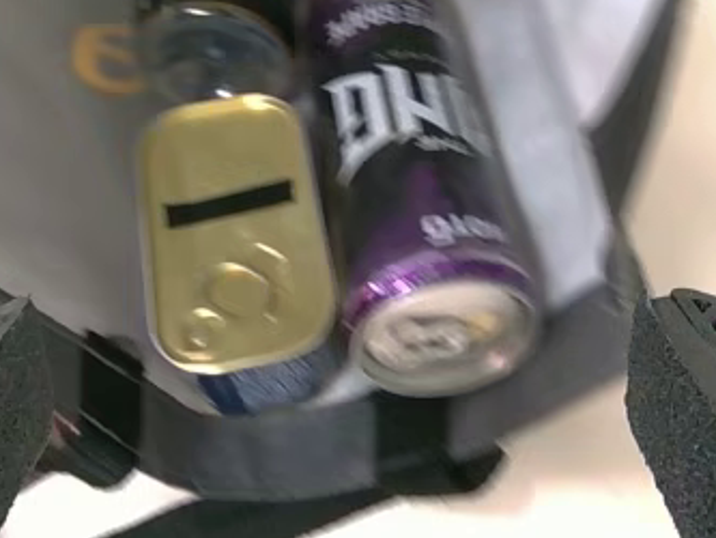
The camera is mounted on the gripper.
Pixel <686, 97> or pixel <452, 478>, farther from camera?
pixel <686, 97>

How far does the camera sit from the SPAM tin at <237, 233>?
27.2 centimetres

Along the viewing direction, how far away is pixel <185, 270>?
26.6 centimetres

